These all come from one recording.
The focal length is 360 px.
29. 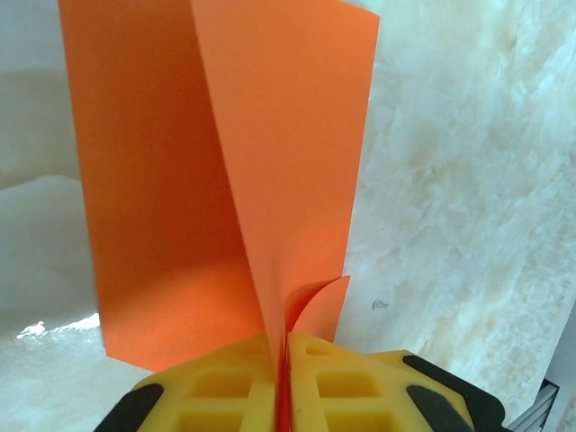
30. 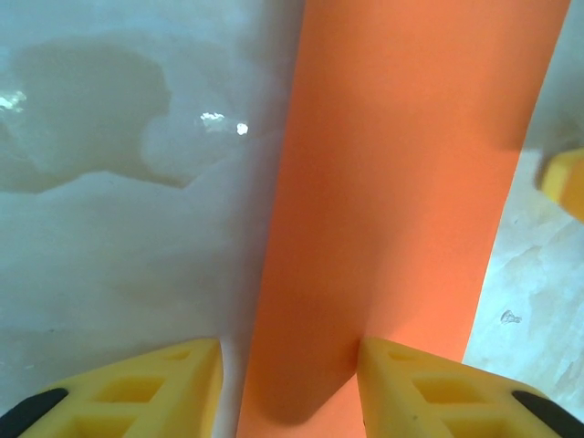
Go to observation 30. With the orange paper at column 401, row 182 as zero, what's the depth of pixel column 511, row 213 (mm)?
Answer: by 29 mm
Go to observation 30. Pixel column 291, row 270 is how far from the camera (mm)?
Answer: Around 88 mm.
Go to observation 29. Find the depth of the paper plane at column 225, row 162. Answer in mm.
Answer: Around 105 mm.
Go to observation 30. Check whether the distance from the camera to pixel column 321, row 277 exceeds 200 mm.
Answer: No.
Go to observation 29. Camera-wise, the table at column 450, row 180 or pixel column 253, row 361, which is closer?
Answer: Pixel column 253, row 361, by the look of it.
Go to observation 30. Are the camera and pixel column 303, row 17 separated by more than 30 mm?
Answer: Yes.
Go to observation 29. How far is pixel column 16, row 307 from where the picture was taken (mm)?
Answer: About 87 mm from the camera.
